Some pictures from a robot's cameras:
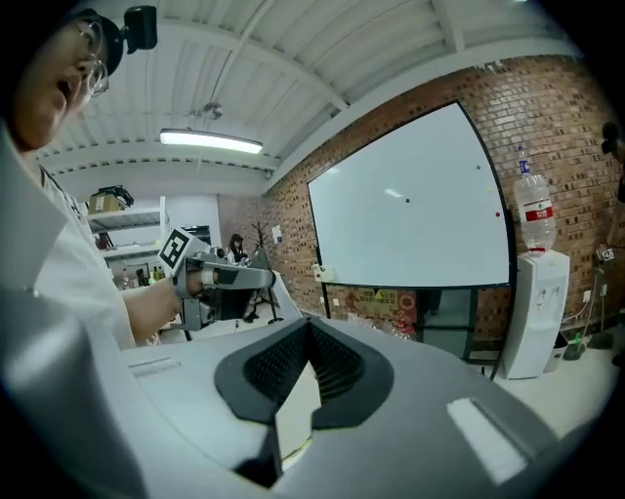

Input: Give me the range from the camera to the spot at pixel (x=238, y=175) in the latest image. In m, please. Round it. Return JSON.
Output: {"estimate_m": 2.5}
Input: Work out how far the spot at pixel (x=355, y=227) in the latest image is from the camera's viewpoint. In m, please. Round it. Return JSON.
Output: {"estimate_m": 0.9}
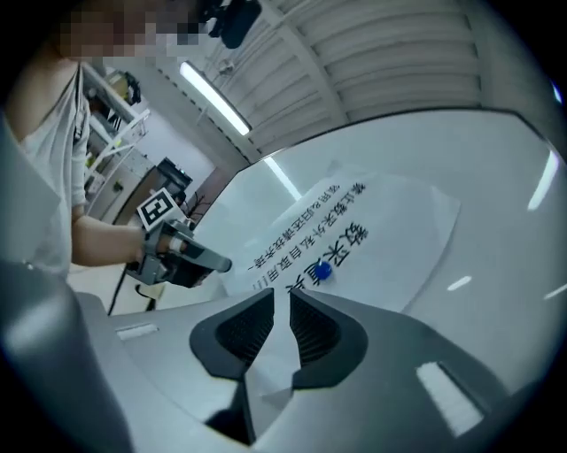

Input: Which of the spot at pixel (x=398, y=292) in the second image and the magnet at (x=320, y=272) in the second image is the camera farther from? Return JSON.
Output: {"estimate": "magnet at (x=320, y=272) in the second image"}
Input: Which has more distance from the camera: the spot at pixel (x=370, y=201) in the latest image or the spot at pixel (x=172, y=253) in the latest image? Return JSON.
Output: {"estimate": "spot at pixel (x=172, y=253) in the latest image"}
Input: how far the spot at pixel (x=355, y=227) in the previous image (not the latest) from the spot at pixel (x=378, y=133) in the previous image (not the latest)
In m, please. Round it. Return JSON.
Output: {"estimate_m": 1.1}
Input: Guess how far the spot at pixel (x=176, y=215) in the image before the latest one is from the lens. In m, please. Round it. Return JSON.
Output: {"estimate_m": 5.1}
